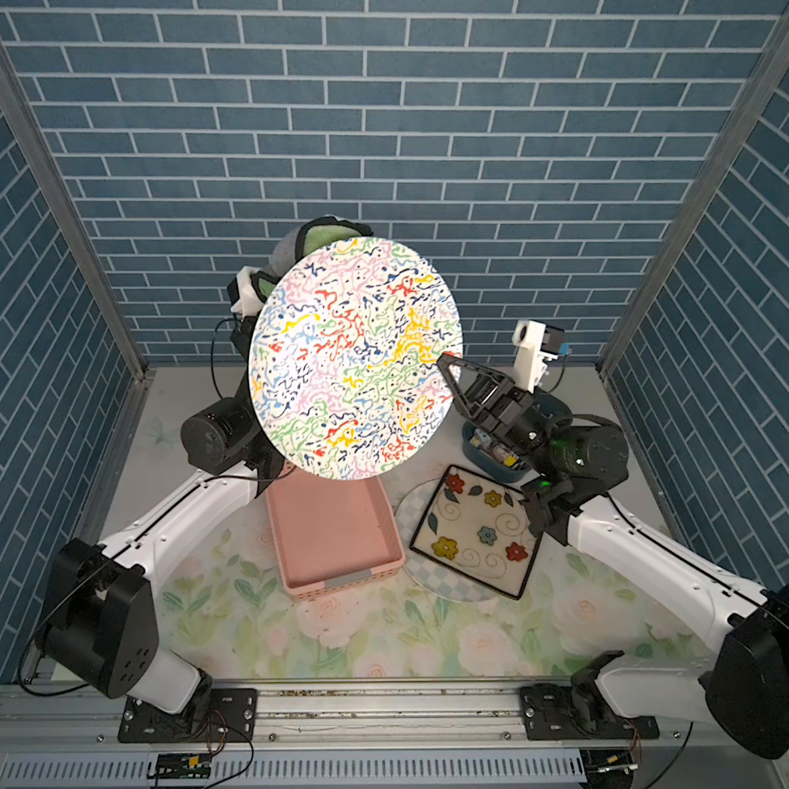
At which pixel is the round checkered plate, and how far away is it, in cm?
(448, 581), 88.5 cm
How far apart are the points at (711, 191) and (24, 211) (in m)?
1.225
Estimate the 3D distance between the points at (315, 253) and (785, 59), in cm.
84.6
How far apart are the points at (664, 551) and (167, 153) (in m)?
0.954
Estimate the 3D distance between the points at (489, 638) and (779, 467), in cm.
53.0
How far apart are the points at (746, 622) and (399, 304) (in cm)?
42.6
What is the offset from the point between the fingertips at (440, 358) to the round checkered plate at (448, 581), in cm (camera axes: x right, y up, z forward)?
6.9, -36.9, 31.6
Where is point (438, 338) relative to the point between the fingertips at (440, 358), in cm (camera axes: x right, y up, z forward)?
-0.4, 2.2, -1.2
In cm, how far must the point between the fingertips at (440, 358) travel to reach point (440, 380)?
2.6
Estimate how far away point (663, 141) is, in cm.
86.8
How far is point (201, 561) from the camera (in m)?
0.903
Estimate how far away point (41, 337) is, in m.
0.882
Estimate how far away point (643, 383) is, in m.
1.130
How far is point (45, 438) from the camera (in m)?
0.896
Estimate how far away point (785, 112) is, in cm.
75.8
